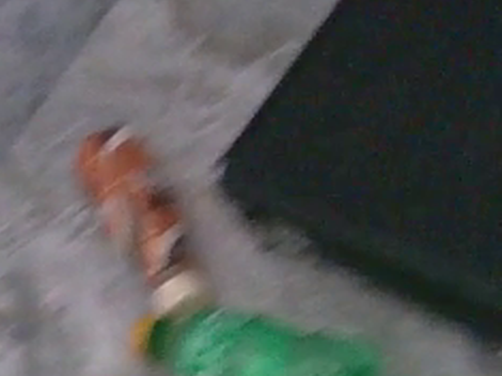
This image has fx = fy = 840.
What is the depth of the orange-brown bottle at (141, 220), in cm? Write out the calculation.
True span ≈ 5.1 cm
Edge pixels: (112, 236), (177, 202)
Span in the image = √((177 − 112)² + (236 − 202)²) = 73 px
Depth = focal length × true span / span in the image = 840 × 5.1 / 73 = 58.7 cm
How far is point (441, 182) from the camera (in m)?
0.427
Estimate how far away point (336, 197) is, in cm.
46.1
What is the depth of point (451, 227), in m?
0.411
